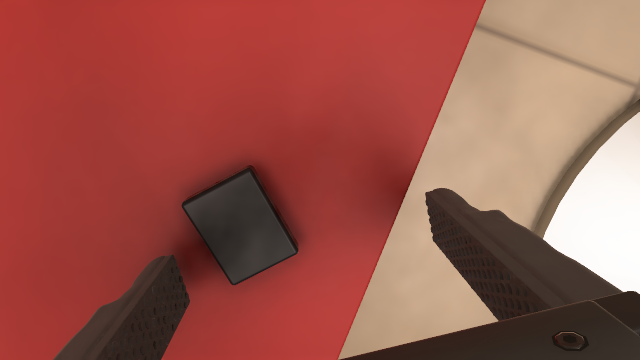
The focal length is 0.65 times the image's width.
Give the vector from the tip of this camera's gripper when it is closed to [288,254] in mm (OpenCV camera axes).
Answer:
(-8, 4, 4)

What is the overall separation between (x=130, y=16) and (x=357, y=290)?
15.7cm

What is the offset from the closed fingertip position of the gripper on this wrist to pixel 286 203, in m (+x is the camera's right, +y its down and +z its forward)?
(-0.009, -0.019, 0.008)

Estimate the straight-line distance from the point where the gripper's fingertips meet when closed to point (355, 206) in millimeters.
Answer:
31

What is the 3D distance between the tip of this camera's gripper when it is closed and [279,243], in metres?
0.012

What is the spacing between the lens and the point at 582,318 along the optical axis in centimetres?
6.7

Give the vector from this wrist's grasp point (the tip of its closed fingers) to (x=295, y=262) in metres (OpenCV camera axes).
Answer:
(-0.005, 0.009, 0.016)

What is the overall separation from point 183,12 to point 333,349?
171 mm

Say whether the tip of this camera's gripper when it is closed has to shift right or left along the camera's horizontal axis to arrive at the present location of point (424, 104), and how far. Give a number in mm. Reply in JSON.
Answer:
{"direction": "right", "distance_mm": 52}

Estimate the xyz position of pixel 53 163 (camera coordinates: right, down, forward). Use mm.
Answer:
(-116, -7, 182)

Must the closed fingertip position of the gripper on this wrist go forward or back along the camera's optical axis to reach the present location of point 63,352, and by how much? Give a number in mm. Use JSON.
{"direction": "back", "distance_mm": 64}

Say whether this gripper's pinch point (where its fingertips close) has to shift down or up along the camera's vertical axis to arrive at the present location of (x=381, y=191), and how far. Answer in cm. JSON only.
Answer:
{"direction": "up", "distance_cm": 2.4}

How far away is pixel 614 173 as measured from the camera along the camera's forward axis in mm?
318

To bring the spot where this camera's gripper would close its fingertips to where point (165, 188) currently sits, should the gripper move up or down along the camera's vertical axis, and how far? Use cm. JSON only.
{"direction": "up", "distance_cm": 2.6}

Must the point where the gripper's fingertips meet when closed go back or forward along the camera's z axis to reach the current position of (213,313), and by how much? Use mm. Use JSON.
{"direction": "forward", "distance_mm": 20}

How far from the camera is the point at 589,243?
1.083 ft

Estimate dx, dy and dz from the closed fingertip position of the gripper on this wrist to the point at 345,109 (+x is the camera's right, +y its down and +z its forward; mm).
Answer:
(18, -61, 0)

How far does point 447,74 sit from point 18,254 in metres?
0.209

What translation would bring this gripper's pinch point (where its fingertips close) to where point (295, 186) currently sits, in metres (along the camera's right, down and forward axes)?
(-0.005, -0.027, 0.007)

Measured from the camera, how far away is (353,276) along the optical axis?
202 mm
